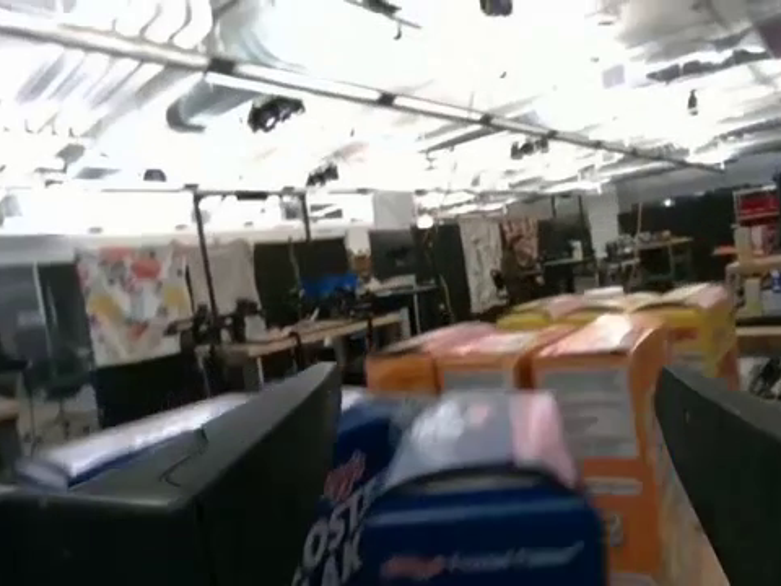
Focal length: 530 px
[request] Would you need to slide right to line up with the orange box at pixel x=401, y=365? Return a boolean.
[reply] False
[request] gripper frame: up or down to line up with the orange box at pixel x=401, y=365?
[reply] Down.
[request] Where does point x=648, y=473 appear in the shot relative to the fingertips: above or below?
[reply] Below.
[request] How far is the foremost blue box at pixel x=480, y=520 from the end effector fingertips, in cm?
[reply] 2.8 cm.
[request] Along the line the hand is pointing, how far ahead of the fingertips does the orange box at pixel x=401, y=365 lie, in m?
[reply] 0.131 m.
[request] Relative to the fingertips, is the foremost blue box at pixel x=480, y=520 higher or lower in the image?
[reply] Lower.
